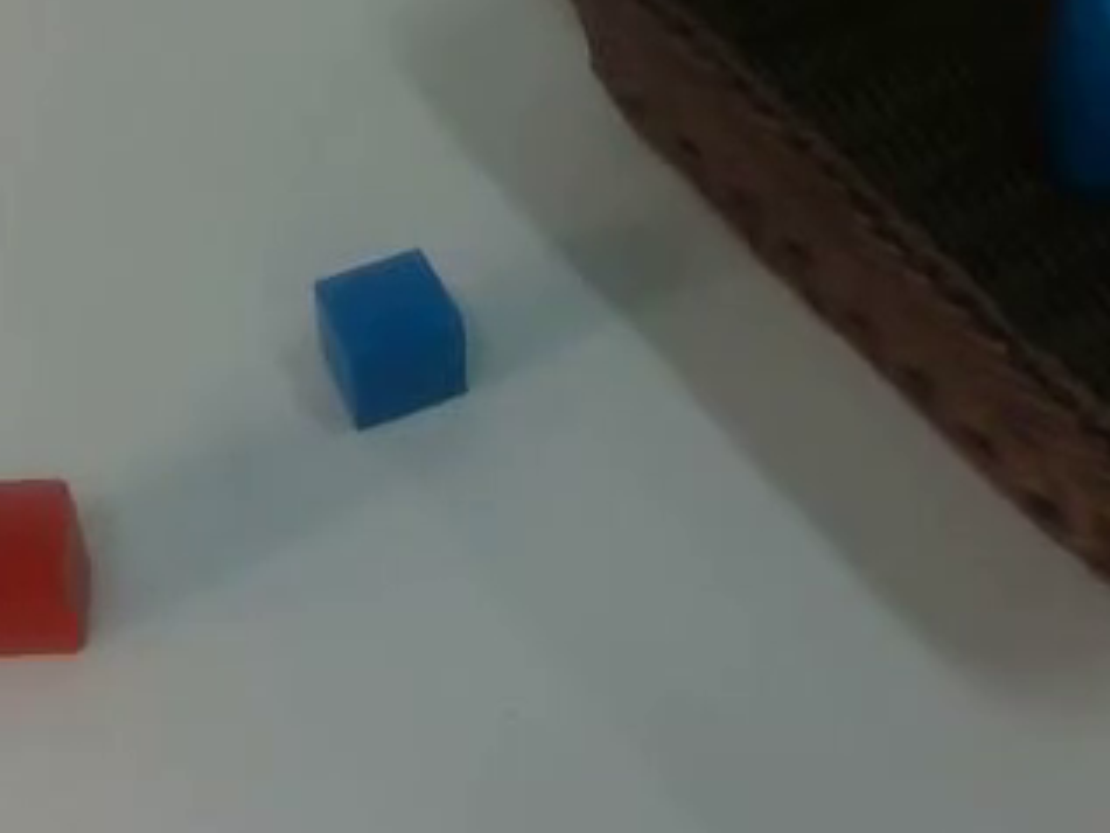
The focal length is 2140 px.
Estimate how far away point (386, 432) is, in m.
0.53
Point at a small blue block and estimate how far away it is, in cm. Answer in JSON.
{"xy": [390, 320], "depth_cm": 51.1}
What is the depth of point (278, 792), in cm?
45.9
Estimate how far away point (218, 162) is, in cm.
59.2
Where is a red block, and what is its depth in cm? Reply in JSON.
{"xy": [8, 558], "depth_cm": 46.4}
